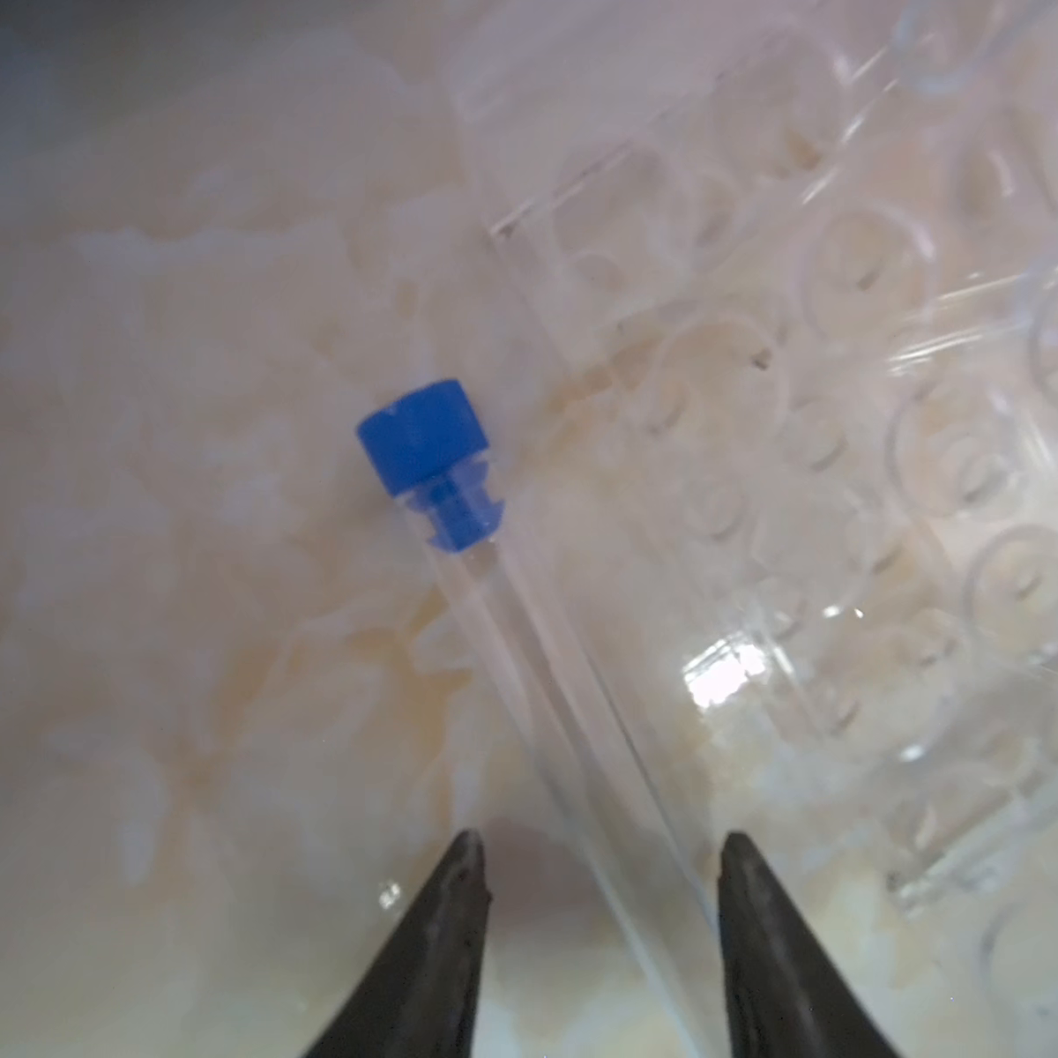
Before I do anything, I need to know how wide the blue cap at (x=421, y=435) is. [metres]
0.015
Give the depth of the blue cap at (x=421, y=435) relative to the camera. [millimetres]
82
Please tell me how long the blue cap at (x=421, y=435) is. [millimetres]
23
